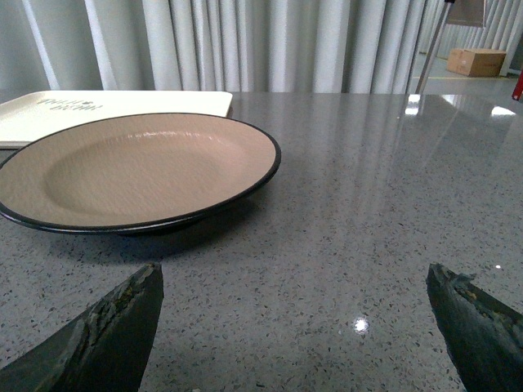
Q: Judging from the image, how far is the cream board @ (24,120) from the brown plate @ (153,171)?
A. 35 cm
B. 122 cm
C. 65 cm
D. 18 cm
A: A
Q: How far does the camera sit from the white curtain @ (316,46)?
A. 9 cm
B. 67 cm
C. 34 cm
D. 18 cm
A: B
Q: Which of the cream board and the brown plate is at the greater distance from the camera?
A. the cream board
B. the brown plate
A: A
